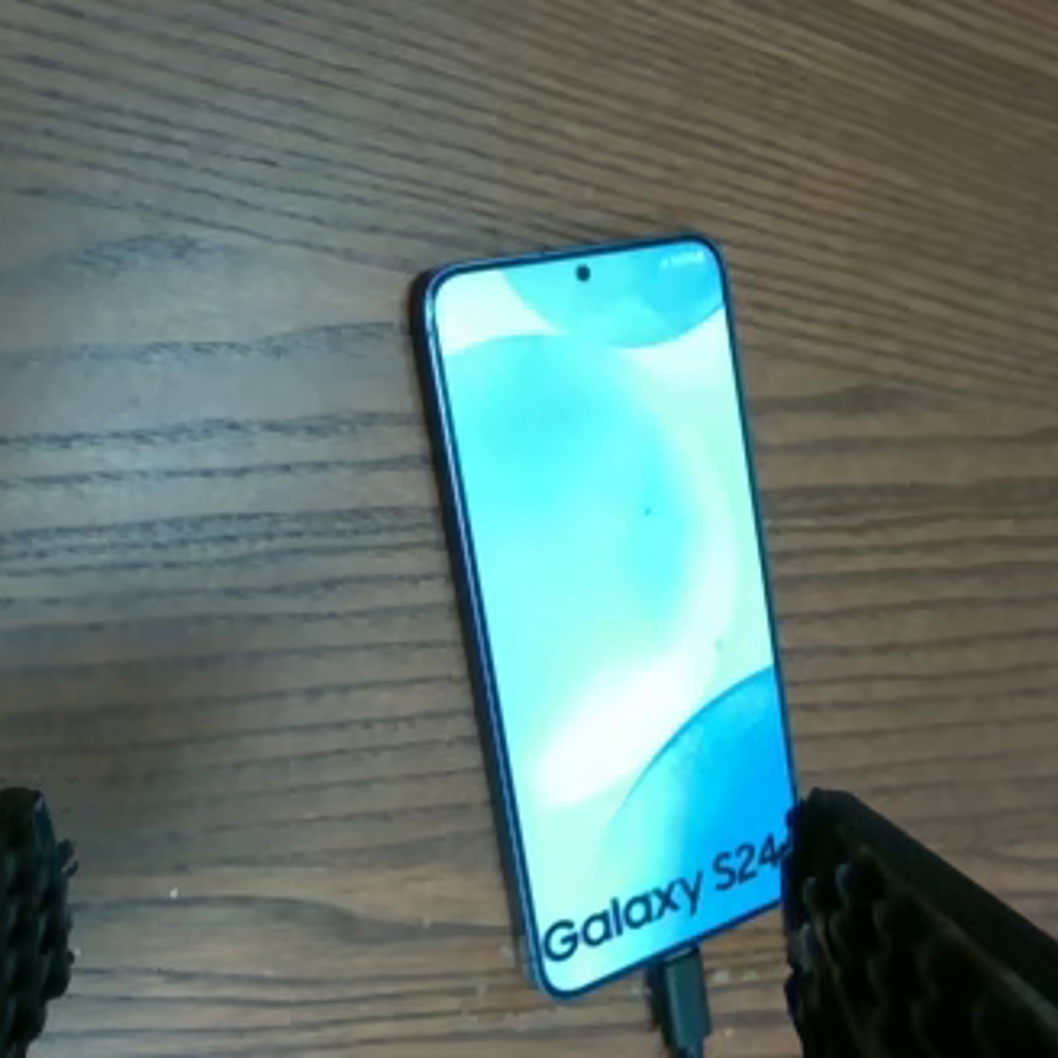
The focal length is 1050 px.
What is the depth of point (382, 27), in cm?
21.5
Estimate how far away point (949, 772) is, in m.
0.282
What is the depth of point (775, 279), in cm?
25.6
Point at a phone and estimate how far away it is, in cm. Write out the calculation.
Location: (575, 343)
Endpoints: (562, 254), (675, 948)
Size in the image = √((675 − 562)² + (948 − 254)²) = 703 px
Real size ≈ 15.8 cm
Depth = focal length × real size / size in the image = 1050 × 15.8 / 703 = 23.6 cm
